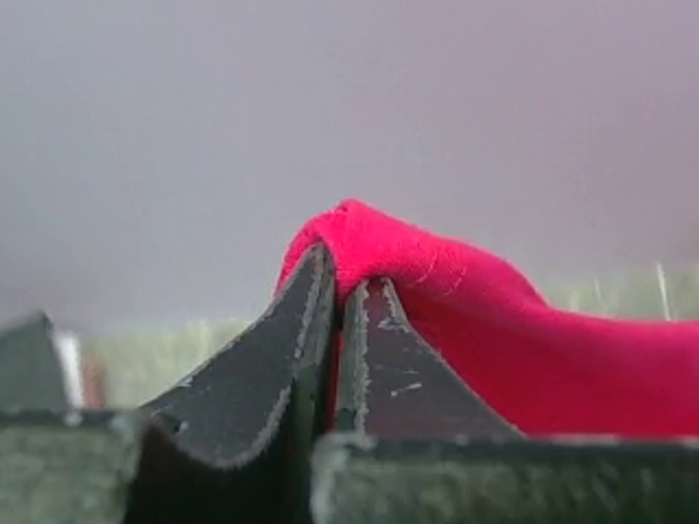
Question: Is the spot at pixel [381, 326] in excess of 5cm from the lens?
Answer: yes

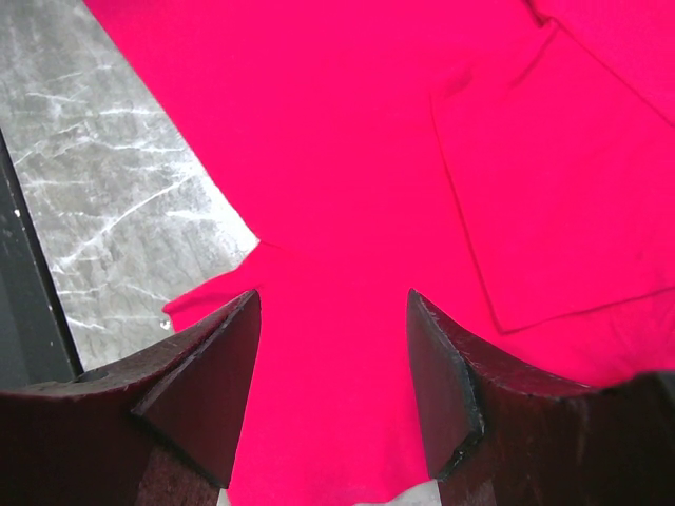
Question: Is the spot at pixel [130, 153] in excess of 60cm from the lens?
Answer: no

